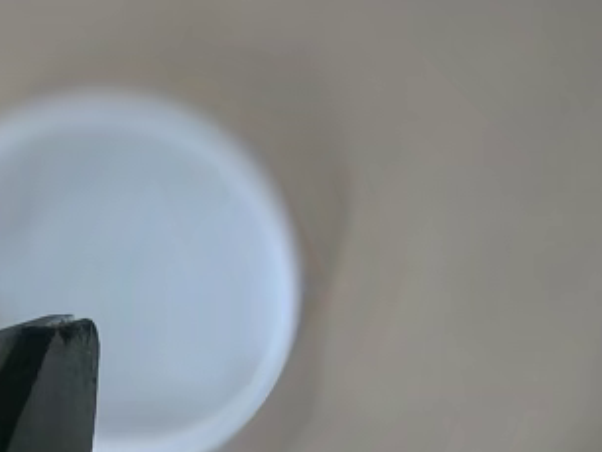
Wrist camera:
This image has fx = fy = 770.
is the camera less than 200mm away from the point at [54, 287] Yes.
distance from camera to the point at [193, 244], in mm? 126mm.
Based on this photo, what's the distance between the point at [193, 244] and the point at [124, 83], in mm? 28mm.
